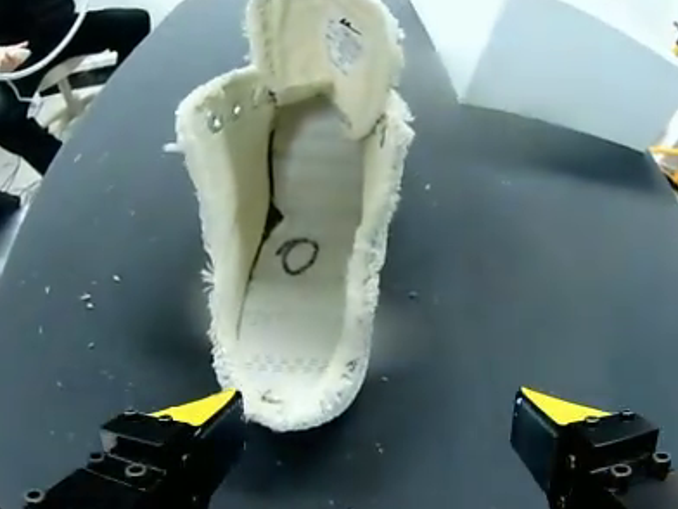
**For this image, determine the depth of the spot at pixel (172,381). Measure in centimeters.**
About 17.2 cm.

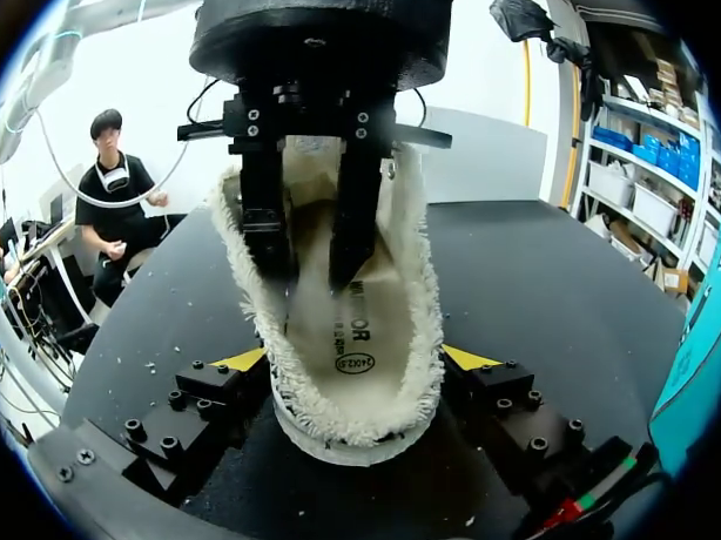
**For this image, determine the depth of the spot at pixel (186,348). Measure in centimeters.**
About 12.9 cm.

